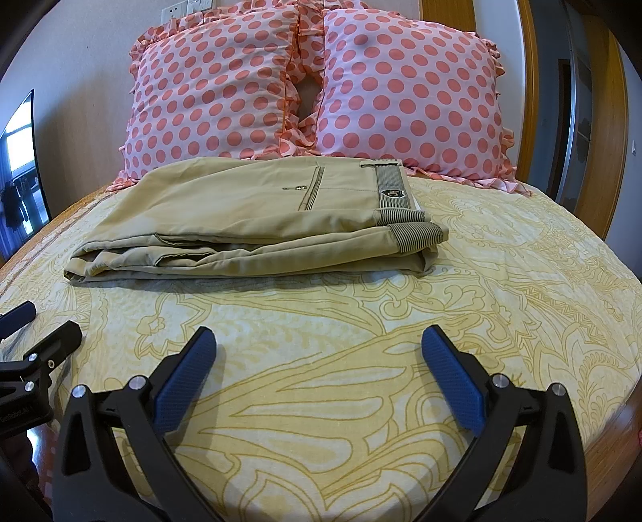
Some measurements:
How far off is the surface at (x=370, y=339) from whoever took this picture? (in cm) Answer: About 11.4 cm
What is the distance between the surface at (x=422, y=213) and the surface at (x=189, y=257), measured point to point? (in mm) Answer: About 158 mm
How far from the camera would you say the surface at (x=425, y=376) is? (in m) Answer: About 0.095 m
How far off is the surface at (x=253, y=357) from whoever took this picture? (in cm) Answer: About 10.5 cm
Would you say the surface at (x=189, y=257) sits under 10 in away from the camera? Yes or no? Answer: Yes
